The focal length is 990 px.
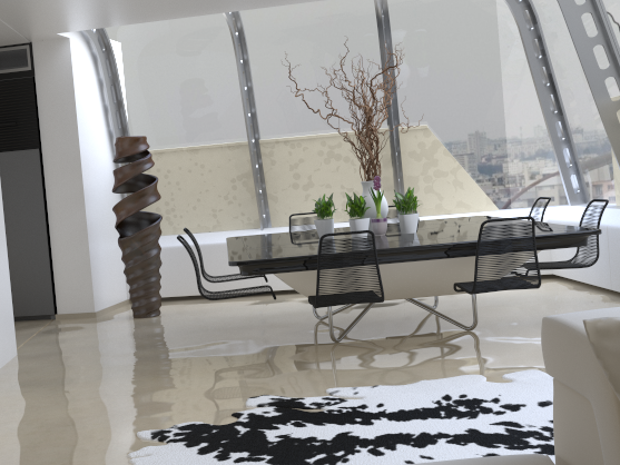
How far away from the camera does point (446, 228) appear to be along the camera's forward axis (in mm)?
8042

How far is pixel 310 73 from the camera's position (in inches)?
422

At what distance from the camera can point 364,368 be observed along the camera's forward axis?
21.1 feet

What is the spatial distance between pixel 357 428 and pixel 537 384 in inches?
48.9

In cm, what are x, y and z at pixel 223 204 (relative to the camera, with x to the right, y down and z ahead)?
(-100, -33, 1128)

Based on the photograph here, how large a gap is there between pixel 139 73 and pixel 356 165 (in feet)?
8.62

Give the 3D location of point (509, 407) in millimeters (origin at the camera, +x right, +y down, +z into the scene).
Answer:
(1012, 894, 5110)

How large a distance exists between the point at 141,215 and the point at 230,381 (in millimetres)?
4084

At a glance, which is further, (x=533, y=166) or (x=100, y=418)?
(x=533, y=166)

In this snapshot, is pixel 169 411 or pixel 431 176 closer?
pixel 169 411

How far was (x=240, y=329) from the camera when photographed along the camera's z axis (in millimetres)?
8531

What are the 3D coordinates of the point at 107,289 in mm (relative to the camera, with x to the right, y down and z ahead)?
(-2187, 619, 10547)

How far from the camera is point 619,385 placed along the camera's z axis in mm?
2081

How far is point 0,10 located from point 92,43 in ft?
7.34

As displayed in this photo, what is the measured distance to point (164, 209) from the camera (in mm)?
11394

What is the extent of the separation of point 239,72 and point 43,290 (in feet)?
10.2

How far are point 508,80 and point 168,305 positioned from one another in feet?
14.2

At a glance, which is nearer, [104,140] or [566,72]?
[566,72]

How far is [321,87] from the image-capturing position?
1074cm

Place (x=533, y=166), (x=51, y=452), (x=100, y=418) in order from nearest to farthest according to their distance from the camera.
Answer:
(x=51, y=452) → (x=100, y=418) → (x=533, y=166)

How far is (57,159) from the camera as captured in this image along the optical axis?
10115mm

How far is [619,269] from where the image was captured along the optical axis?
862 cm

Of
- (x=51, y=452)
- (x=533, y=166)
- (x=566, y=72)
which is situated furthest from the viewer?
(x=533, y=166)
